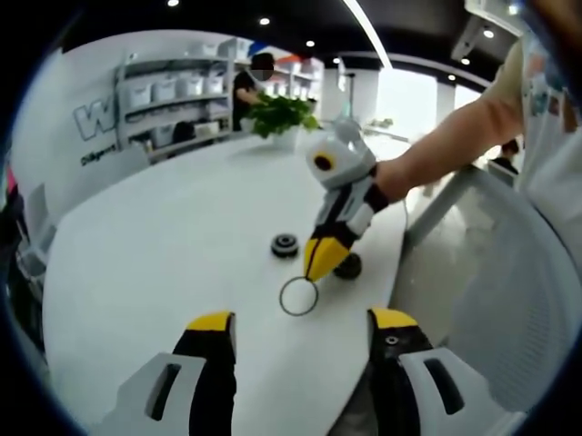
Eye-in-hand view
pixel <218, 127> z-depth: 238 cm.
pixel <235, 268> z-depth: 27 cm.
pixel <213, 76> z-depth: 205 cm.
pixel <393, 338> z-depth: 7 cm.
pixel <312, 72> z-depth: 337 cm.
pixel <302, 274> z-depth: 26 cm.
